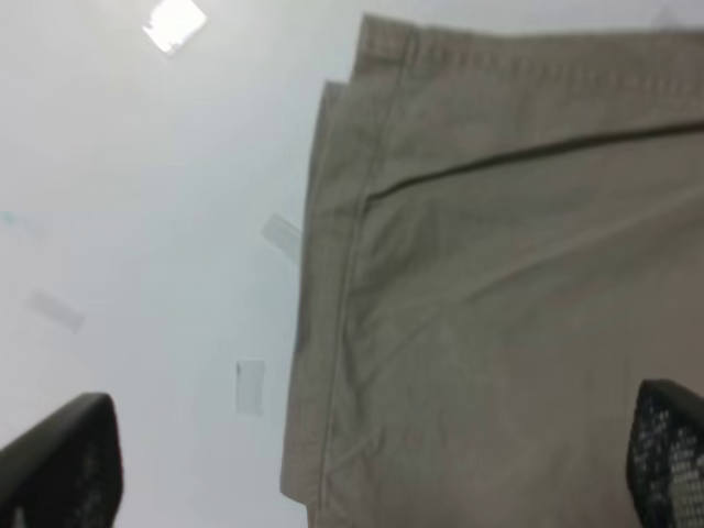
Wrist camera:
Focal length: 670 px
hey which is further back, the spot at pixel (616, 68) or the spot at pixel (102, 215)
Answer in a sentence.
The spot at pixel (102, 215) sits farther back.
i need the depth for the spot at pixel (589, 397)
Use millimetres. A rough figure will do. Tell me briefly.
About 326 millimetres.
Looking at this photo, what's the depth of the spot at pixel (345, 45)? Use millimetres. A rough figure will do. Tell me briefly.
Estimated at 343 millimetres.
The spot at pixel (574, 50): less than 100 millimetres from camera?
no
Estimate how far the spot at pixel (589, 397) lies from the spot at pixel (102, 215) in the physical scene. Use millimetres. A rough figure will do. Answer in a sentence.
My estimate is 262 millimetres.
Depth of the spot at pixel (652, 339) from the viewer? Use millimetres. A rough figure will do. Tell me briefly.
Around 321 millimetres.
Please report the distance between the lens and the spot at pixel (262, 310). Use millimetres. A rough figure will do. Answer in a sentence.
The spot at pixel (262, 310) sits about 354 millimetres away.
